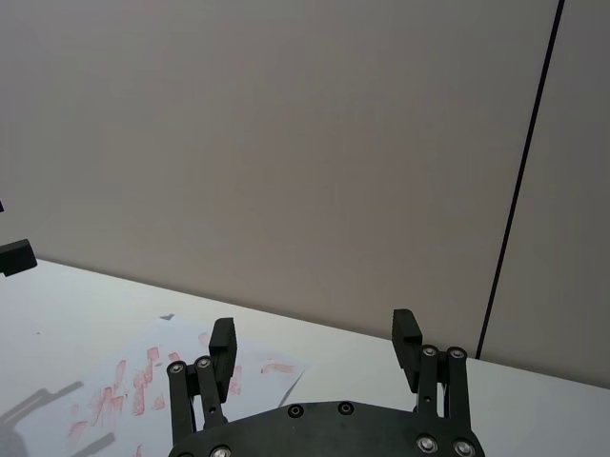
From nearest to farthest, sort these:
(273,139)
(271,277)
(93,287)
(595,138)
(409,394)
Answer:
(595,138) → (409,394) → (273,139) → (271,277) → (93,287)

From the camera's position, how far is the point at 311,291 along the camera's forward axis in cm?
46.2

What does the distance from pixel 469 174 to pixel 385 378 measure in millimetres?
222

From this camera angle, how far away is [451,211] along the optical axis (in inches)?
14.66

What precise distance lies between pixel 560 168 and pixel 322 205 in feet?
0.74

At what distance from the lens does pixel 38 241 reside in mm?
602

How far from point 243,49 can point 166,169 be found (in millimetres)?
179

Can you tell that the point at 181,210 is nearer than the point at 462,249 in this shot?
No

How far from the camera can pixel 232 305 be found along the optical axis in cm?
50.7

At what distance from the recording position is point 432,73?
33.6 cm

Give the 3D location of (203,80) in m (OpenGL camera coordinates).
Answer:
(-0.111, 0.164, -0.411)

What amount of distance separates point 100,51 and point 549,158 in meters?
0.49

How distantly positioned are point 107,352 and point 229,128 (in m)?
0.29

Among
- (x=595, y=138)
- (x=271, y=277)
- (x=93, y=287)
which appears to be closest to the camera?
(x=595, y=138)

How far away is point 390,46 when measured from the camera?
0.34m

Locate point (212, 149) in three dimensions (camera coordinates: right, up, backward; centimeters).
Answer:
(-10.8, 9.3, -43.8)

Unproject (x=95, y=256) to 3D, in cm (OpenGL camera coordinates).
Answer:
(-32.0, -4.3, -57.1)

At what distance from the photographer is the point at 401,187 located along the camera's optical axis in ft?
1.25

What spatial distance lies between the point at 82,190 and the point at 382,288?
438 mm

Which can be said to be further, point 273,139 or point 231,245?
point 231,245

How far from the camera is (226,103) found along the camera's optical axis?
1.351 ft

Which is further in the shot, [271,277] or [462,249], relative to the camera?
[271,277]

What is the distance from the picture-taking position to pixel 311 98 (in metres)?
0.38
